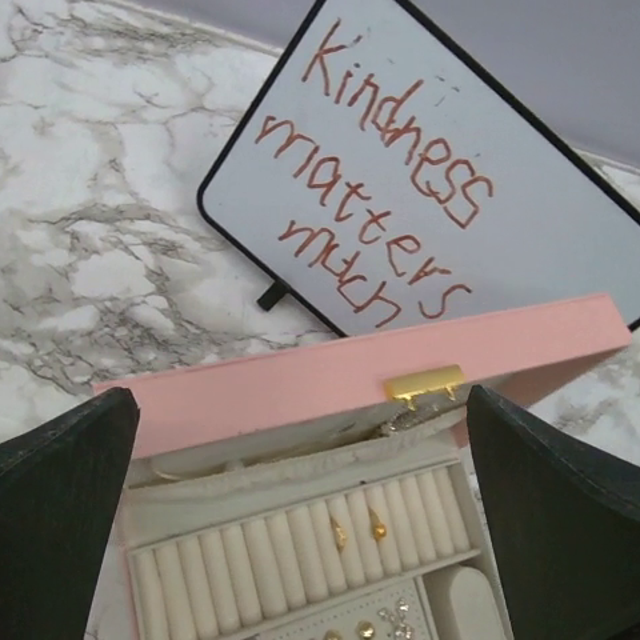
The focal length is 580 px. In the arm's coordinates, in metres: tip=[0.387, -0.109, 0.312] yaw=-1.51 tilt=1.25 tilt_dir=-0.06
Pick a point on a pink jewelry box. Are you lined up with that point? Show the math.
Pink jewelry box: pixel (278, 419)
Spot straight below the gripper: (254, 431)
Gap right in the image ≈ 0.007 m
Gap up in the image ≈ 0.005 m
Image right, in the arm's axes = (cos(yaw), sin(yaw)) = (cos(-1.51), sin(-1.51)) = (0.061, -0.998)
Image up, in the arm's axes = (-sin(yaw), cos(yaw)) = (0.998, 0.061)
Move = gap right · image right + gap up · image up = 0.007 · (0.061, -0.998) + 0.005 · (0.998, 0.061) = (0.005, -0.007) m
New position = tip + move = (0.387, -0.109) + (0.005, -0.007) = (0.392, -0.116) m
Length of the move = √(0.005² + (-0.007)²) = 0.009 m
Lined up (within 0.02 m)? 0.009 < 0.02, so yes
